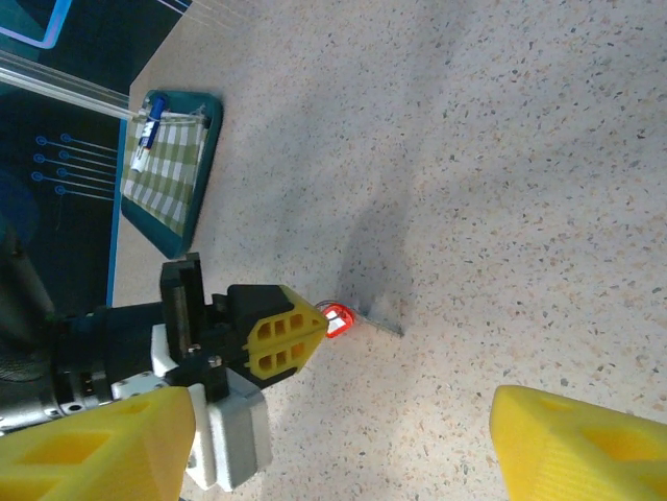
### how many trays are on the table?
There is one tray on the table.

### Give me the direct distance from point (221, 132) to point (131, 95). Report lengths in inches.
18.1

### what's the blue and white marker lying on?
It's lying on the green tray with the checkered lining.

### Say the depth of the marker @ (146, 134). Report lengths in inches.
25.8

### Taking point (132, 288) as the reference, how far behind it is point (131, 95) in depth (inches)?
5.8

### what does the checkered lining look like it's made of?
It looks like fabric, such as a cloth napkin.

